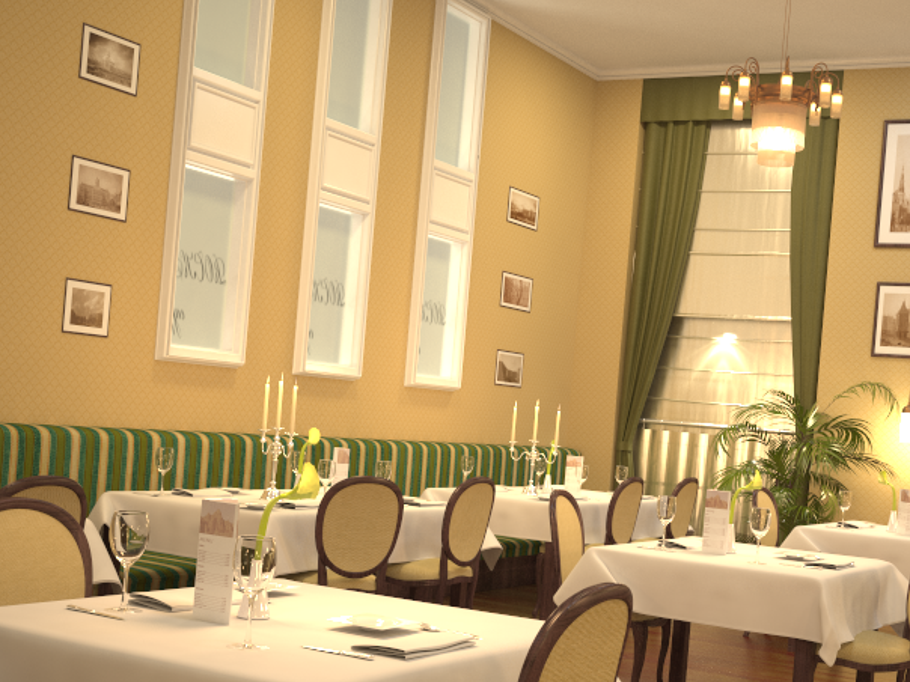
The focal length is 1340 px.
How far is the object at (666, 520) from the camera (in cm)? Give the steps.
Endpoints: (666, 494), (666, 548)
Actual size ≈ 23.4 cm
Size in the image = 548 - 494 = 54 px
Distance = focal length * actual size / size in the image = 1340 * 23.4 / 54 = 580.7 cm
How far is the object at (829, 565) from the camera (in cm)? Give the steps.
Endpoints: (806, 564), (853, 566)
Actual size ≈ 20.2 cm
Size in the image = sqrt((853 - 806)^2 + (566 - 564)^2) = 47 px
Distance = focal length * actual size / size in the image = 1340 * 20.2 / 47 = 575.9 cm
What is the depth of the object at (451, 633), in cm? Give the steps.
Endpoints: (420, 627), (477, 640)
Actual size ≈ 13.9 cm
Size in the image = sqrt((477 - 420)^2 + (640 - 627)^2) = 58 px
Distance = focal length * actual size / size in the image = 1340 * 13.9 / 58 = 321.1 cm
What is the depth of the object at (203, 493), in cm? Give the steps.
Endpoints: (171, 492), (236, 493)
Actual size ≈ 32.6 cm
Size in the image = sqrt((236 - 171)^2 + (493 - 492)^2) = 65 px
Distance = focal length * actual size / size in the image = 1340 * 32.6 / 65 = 672.1 cm
